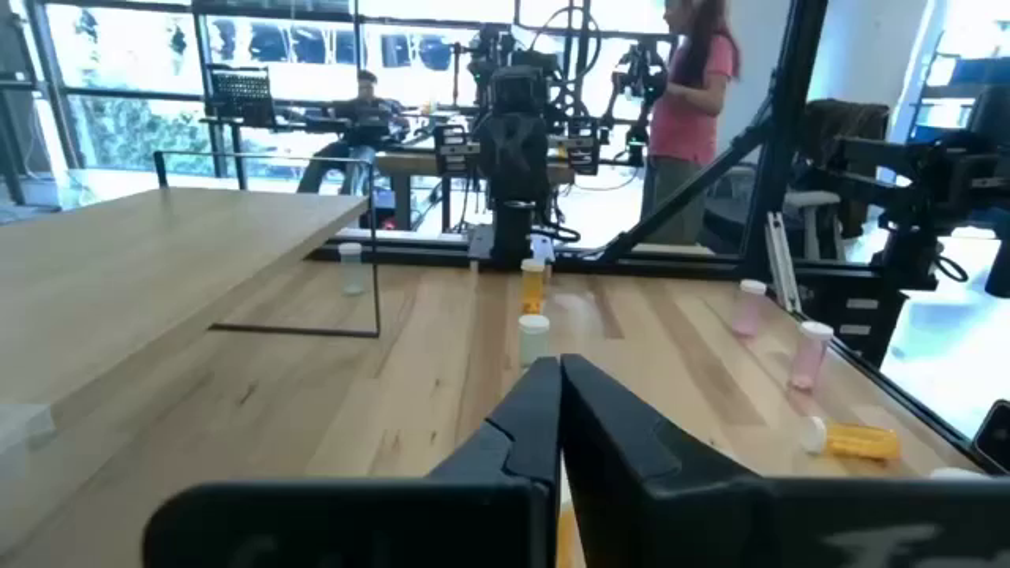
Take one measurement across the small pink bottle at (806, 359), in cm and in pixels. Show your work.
Physical size ≈ 6.5 cm
Endpoints: (797, 387), (819, 324)
Apparent size = √((819 − 797)² + (387 − 324)²) = 67 px
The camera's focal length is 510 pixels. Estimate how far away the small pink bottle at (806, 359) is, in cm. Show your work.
Distance = focal length × physical size ÷ apparent size = 510 × 6.5 ÷ 67 = 49.5 cm
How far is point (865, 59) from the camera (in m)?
3.566
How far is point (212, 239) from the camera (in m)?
0.338
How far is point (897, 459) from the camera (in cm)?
39.1
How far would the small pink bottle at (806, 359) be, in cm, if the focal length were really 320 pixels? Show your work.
Distance = focal length × physical size ÷ apparent size = 320 × 6.5 ÷ 67 = 31.0 cm
